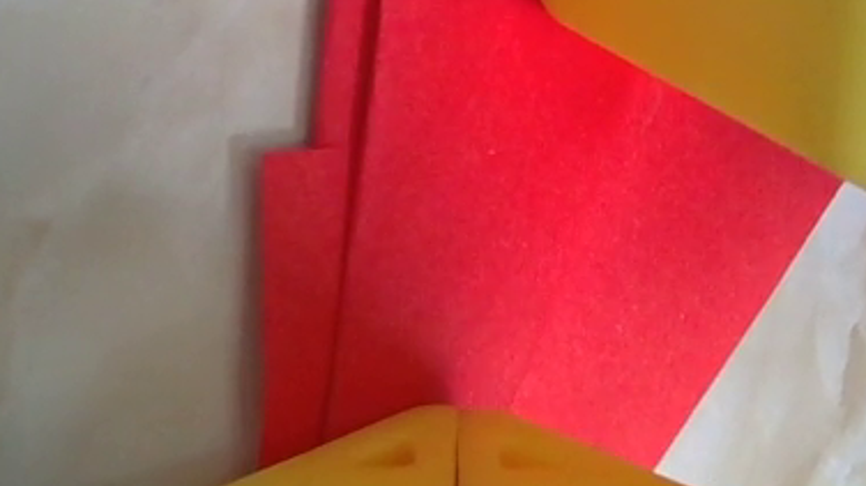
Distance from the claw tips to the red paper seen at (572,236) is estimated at 3 cm.
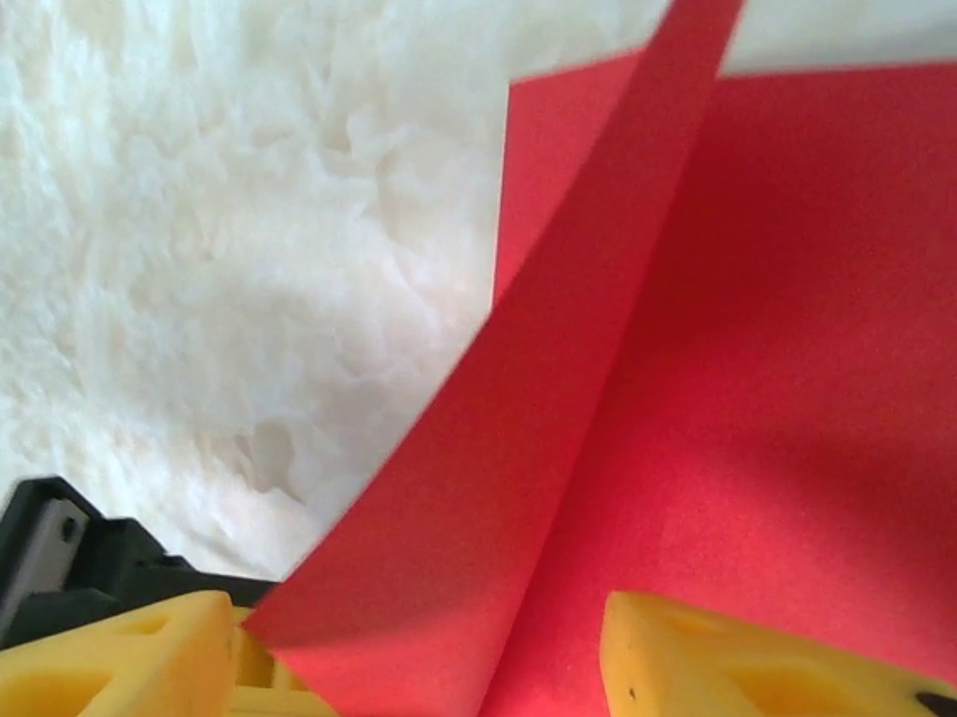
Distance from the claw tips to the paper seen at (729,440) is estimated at 6 cm.
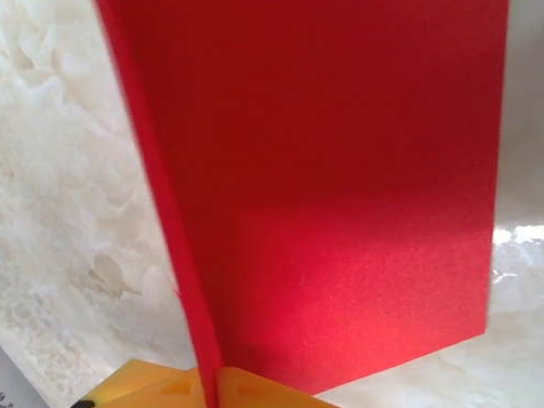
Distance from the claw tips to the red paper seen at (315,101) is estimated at 6 cm.
